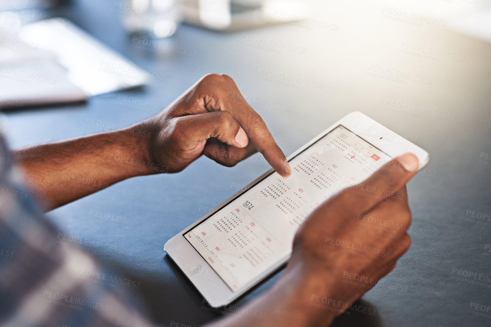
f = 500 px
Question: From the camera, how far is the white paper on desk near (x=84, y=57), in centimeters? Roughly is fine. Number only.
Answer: 66

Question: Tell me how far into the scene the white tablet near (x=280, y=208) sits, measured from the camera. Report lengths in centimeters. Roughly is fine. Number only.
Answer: 39

